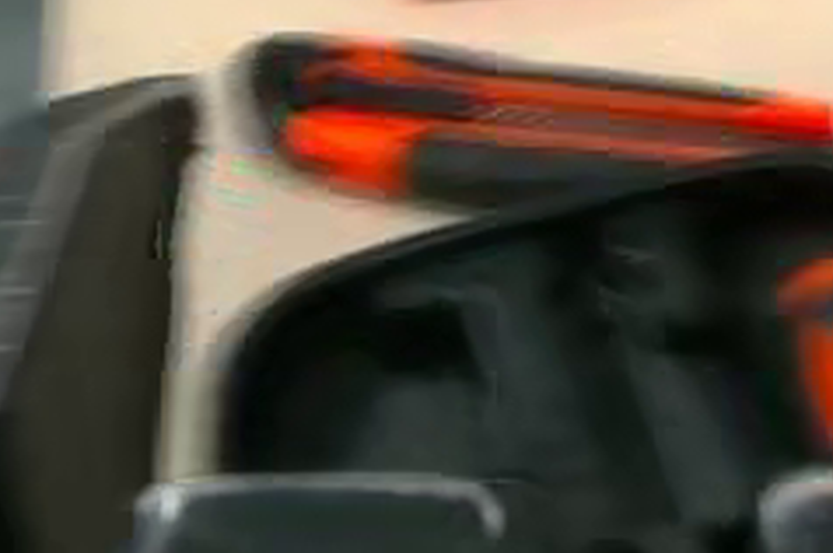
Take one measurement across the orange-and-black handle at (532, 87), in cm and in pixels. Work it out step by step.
Real size: about 12.8 cm
Edges: (249, 78), (819, 98)
Size in the image = sqrt((819 - 249)^2 + (98 - 78)^2) = 570 px
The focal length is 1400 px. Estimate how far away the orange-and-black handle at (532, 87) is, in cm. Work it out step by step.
Distance = focal length * real size / size in the image = 1400 * 12.8 / 570 = 31.4 cm
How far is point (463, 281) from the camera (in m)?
0.255
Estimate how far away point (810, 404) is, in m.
0.236
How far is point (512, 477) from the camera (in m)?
0.232
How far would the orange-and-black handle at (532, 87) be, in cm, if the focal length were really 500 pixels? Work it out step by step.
Distance = focal length * real size / size in the image = 500 * 12.8 / 570 = 11.2 cm
